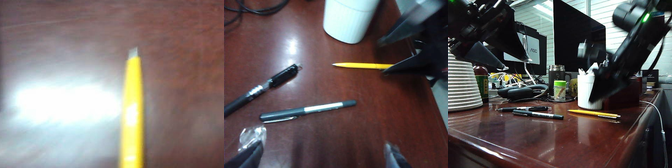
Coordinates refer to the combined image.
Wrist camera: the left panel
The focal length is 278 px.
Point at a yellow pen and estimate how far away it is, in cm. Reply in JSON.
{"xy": [130, 153], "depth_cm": 13.0}
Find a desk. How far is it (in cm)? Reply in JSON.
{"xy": [192, 35], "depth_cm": 15.4}
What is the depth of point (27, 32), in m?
0.150
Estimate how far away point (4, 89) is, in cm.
14.3
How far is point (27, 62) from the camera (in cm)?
14.6
